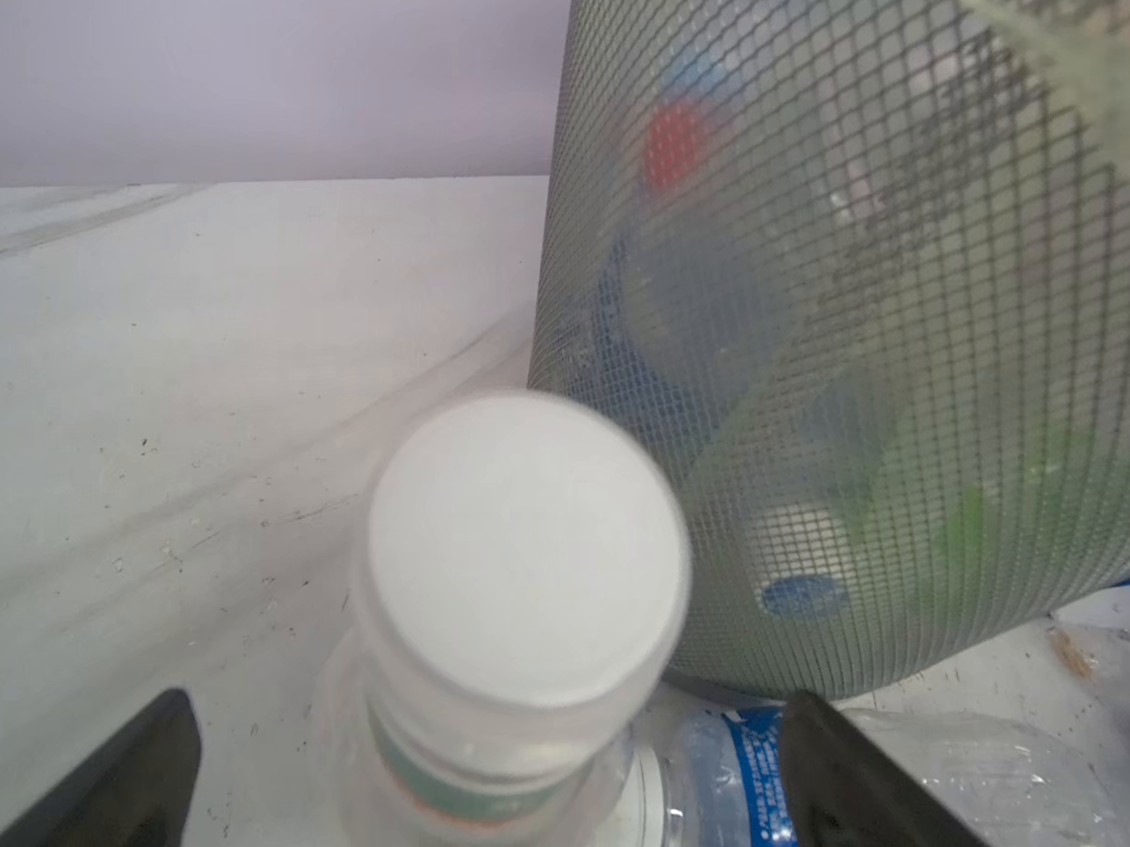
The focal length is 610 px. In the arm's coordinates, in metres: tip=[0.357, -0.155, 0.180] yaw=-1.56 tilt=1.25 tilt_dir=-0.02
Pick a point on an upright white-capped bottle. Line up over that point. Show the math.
Upright white-capped bottle: at (525, 562)
Spot straight below the gripper: (488, 733)
Gap right in the image ≈ 0.000 m
Gap up in the image ≈ 0.004 m
Image right, in the arm's axes = (cos(yaw), sin(yaw)) = (cos(-1.56), sin(-1.56)) = (0.011, -1.000)
Image up, in the arm's axes = (-sin(yaw), cos(yaw)) = (1.000, 0.011)
Move = gap right · image right + gap up · image up = 0.000 · (0.011, -1.000) + 0.004 · (1.000, 0.011) = (0.004, 0.000) m
New position = tip + move = (0.357, -0.155) + (0.004, 0.000) = (0.361, -0.155) m
Length of the move = √(0.004² + 0.000²) = 0.004 m
Already lined up (within 0.02 m)? 0.004 < 0.02, so yes
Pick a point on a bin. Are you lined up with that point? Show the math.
Bin: at (960, 269)
Spot straight below the gripper: (488, 733)
Gap right in the image ≈ 0.076 m
Gap up in the image ≈ 0.054 m
Image right, in the arm's axes = (cos(yaw), sin(yaw)) = (cos(-1.56), sin(-1.56)) = (0.011, -1.000)
Image up, in the arm's axes = (-sin(yaw), cos(yaw)) = (1.000, 0.011)
Move = gap right · image right + gap up · image up = 0.076 · (0.011, -1.000) + 0.054 · (1.000, 0.011) = (0.055, -0.075) m
New position = tip + move = (0.357, -0.155) + (0.055, -0.075) = (0.412, -0.230) m
Length of the move = √(0.055² + (-0.075)²) = 0.093 m
Lined up (within 0.02 m)? 0.093 ≥ 0.02, so no
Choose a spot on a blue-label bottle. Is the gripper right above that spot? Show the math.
Blue-label bottle: at (751, 806)
Spot straight below the gripper: (488, 733)
Gap right in the image ≈ 0.087 m
Gap up in the image ≈ 0.013 m, ignoring height (the point only appears below the landing spot because of the viewpoint)
Image right, in the arm's axes = (cos(yaw), sin(yaw)) = (cos(-1.56), sin(-1.56)) = (0.011, -1.000)
Image up, in the arm's axes = (-sin(yaw), cos(yaw)) = (1.000, 0.011)
Move = gap right · image right + gap up · image up = 0.087 · (0.011, -1.000) + 0.013 · (1.000, 0.011) = (0.014, -0.087) m
New position = tip + move = (0.357, -0.155) + (0.014, -0.087) = (0.371, -0.242) m
Length of the move = √(0.014² + (-0.087)²) = 0.088 m
Lined up (within 0.02 m)? 0.088 ≥ 0.02, so no
